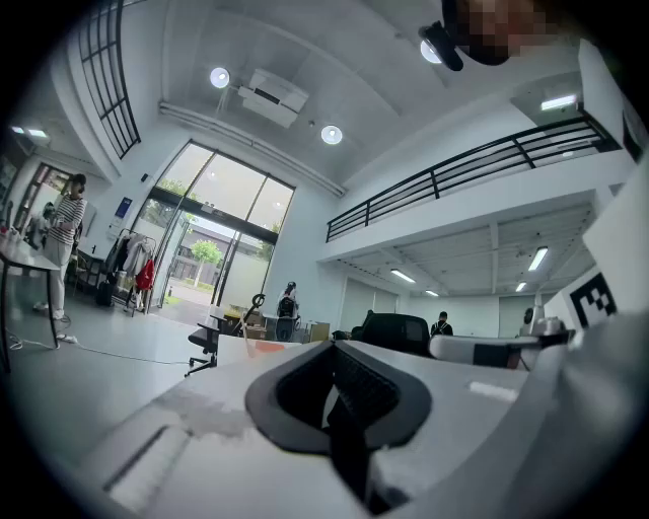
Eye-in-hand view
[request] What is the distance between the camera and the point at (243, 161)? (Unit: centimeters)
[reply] ~334.6 centimeters.
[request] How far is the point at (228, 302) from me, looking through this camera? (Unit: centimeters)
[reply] ~296.5 centimeters.
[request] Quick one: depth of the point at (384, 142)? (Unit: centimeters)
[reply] ~293.7 centimeters.
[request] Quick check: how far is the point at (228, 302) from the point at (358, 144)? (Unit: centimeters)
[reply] ~494.8 centimeters.
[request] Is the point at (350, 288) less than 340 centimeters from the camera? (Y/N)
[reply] N.
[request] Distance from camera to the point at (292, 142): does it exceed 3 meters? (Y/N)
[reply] Y.
